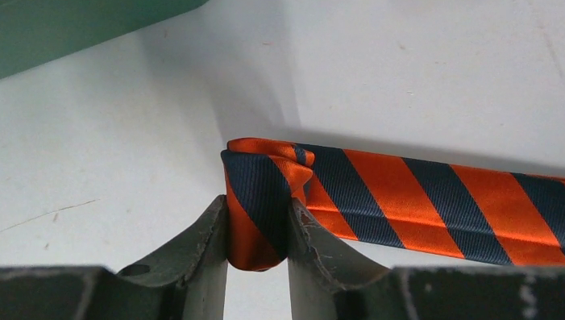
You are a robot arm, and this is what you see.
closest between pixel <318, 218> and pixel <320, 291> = pixel <320, 291>
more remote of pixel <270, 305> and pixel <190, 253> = pixel <270, 305>
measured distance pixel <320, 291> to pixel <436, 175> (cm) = 14
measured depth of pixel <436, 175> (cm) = 18
